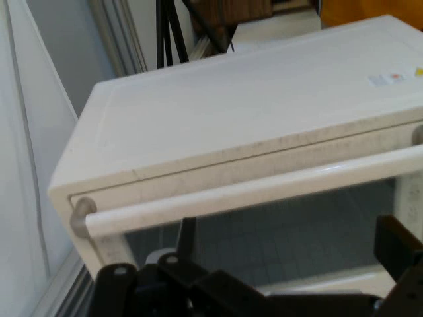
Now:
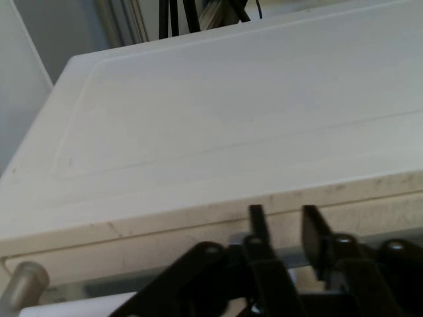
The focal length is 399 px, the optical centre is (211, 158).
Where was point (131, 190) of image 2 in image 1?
[144, 154]
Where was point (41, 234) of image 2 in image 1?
[93, 179]
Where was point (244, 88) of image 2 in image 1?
[215, 96]
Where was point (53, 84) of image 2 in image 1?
[74, 108]
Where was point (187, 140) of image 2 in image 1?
[177, 127]
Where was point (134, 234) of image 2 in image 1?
[147, 177]
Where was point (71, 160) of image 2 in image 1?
[105, 143]
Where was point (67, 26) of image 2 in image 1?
[83, 63]
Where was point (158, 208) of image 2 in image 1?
[160, 160]
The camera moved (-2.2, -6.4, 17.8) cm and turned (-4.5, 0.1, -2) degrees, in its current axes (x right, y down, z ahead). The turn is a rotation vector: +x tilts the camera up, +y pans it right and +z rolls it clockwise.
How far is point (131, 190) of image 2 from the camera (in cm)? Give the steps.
In image 1: (144, 154)
Lens distortion: small
Corrected for the turn = (144, 154) rotated by (4.5, -0.1, 2) degrees = (144, 120)
Shift in y = 120 - 190 = -70 px
Pixels from centre = 120 - 158 = -38 px
Depth = (focal length * move down - pixels from centre * move ahead) / shift = (399 * (-6.4) - (-38) * 17.8) / (-70) = (-2553.6 - (-676.4)) / (-70) = -1877.2 / (-70) = 26.8 cm
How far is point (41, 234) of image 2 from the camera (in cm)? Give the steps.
In image 1: (93, 179)
Lens distortion: small
Corrected for the turn = (93, 179) rotated by (4.5, -0.1, 2) degrees = (92, 144)
Shift in y = 144 - 234 = -90 px
Pixels from centre = 144 - 158 = -14 px
Depth = (focal length * move down - pixels from centre * move ahead) / shift = (399 * (-6.4) - (-14) * 17.8) / (-90) = (-2553.6 - (-249.2)) / (-90) = -2304.4 / (-90) = 25.6 cm
